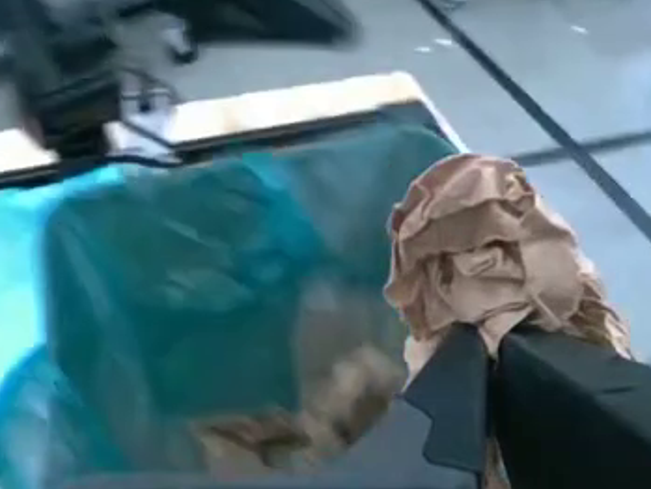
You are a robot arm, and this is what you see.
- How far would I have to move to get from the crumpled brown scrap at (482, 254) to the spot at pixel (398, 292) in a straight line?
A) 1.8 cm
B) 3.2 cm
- A
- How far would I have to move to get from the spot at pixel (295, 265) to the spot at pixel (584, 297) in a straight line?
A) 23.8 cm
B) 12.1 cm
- A
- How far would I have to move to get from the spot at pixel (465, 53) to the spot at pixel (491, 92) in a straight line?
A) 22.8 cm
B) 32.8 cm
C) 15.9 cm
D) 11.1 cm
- B
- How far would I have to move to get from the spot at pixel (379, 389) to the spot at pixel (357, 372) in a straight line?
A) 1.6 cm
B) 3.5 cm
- A
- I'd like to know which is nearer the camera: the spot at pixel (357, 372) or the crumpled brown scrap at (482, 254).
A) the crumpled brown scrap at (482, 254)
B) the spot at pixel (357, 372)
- A
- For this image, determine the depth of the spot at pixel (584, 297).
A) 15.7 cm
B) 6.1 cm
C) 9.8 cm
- C
